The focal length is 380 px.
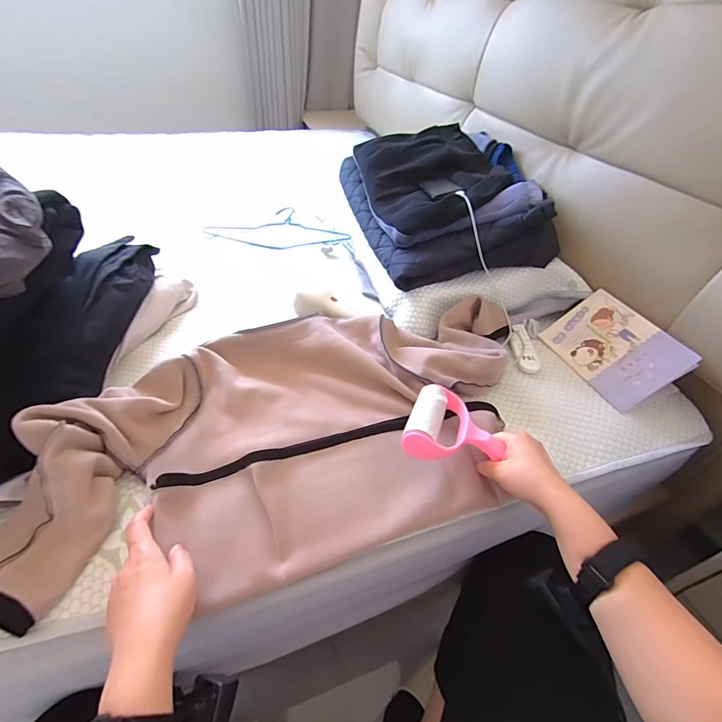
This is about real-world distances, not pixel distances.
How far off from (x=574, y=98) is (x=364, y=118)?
118.5 centimetres

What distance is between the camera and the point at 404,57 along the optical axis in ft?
4.274

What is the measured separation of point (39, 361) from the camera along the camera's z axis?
51.7 cm

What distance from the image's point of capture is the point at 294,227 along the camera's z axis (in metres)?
1.041

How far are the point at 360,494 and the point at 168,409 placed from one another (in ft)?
0.982

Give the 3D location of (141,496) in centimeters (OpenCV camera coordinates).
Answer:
(-27.4, 16.8, 47.6)

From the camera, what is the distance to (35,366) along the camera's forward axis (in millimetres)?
512

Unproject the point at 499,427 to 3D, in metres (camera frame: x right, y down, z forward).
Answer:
(0.195, 0.093, 0.536)

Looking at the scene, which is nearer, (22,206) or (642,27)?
(22,206)

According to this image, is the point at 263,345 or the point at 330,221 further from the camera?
the point at 330,221

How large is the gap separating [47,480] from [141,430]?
110 mm

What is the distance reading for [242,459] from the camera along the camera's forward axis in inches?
19.09

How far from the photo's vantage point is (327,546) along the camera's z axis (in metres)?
0.445

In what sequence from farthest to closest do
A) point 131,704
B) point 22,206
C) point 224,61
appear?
point 224,61 → point 22,206 → point 131,704

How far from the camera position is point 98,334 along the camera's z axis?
61.6 cm

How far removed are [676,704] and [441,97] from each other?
135.9cm

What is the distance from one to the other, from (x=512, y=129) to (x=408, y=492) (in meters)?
0.882

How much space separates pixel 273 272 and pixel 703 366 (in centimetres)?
83.7

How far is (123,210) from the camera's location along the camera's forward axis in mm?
1007

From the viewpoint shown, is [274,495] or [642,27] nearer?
[274,495]

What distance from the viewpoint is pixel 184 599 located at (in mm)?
338

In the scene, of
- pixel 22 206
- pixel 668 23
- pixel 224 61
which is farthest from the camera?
pixel 224 61

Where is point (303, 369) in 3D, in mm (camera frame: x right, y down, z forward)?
(-93, 14, 611)
